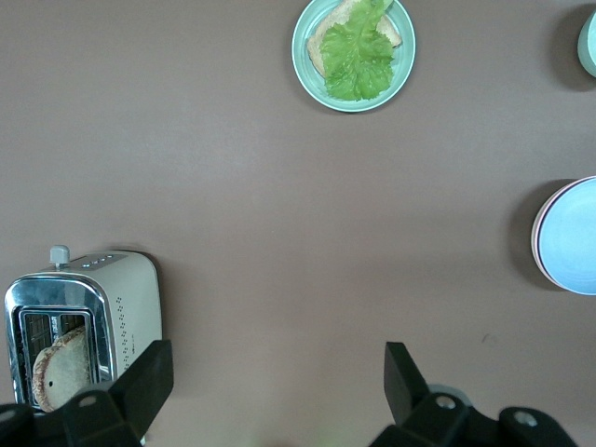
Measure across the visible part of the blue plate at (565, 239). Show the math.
Physical size ~ 16.5 cm
Opposite edges: (566, 189), (566, 289)
Size in pixels = 289 - 189 = 100 px
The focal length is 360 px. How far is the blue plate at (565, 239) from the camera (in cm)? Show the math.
Distance from the camera = focal length * physical size / size in pixels = 360 * 16.5 / 100 = 59.4 cm
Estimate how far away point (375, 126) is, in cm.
59.9
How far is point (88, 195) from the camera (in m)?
0.639
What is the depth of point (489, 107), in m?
0.585
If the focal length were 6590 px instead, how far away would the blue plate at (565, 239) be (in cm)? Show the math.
Distance from the camera = focal length * physical size / size in pixels = 6590 * 16.5 / 100 = 1087.3 cm
